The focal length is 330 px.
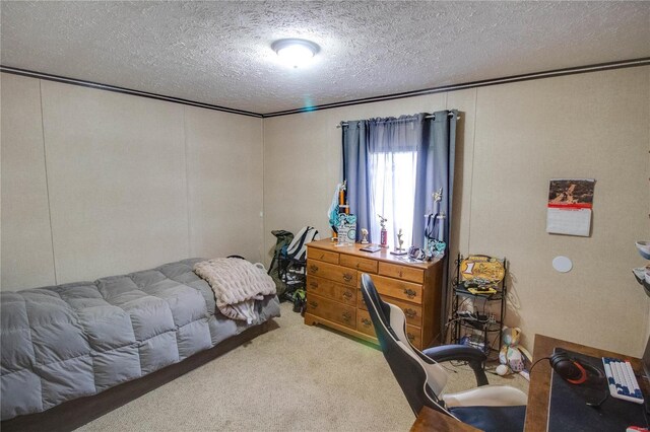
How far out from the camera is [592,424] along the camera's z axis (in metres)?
1.05

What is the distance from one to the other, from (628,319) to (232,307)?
2.90 m

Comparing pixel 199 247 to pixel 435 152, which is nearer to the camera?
pixel 435 152

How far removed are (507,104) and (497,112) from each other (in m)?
0.08

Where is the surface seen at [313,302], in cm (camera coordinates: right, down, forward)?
(-12, 88, 331)

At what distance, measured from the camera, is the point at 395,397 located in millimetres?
2270

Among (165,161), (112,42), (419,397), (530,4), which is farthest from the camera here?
(165,161)

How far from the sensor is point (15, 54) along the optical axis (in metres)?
2.20

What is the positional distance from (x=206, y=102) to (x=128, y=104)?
31.2 inches

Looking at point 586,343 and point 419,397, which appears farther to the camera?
point 586,343

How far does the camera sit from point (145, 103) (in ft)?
10.6

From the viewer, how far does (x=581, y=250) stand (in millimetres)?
2383

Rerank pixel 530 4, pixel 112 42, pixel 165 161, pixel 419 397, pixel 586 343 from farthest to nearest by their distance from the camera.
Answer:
pixel 165 161, pixel 586 343, pixel 112 42, pixel 530 4, pixel 419 397

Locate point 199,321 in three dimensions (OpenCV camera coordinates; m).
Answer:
(-0.96, 0.81, 2.49)

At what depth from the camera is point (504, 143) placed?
2637mm

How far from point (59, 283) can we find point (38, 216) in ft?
1.98

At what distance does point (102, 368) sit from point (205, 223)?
207cm

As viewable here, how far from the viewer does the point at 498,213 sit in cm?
271

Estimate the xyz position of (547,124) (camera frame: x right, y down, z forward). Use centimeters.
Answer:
(168, -69, 245)

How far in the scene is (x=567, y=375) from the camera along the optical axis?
4.18ft

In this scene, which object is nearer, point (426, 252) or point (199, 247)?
point (426, 252)

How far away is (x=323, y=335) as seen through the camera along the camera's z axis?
3.15m

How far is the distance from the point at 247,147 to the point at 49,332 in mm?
2895
